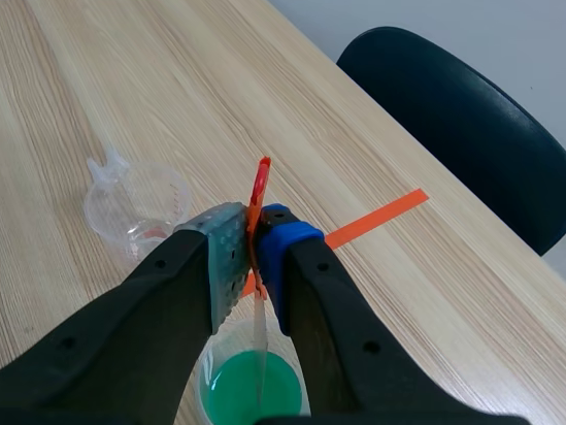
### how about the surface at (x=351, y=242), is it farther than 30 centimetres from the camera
Yep

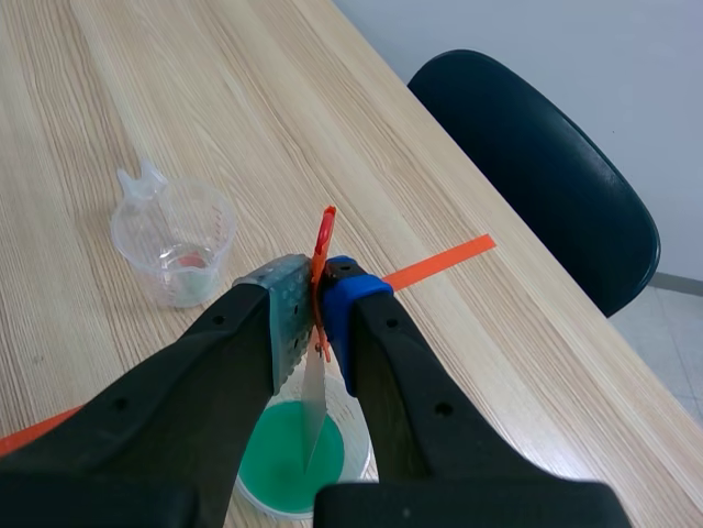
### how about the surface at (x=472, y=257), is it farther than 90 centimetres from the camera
Nope

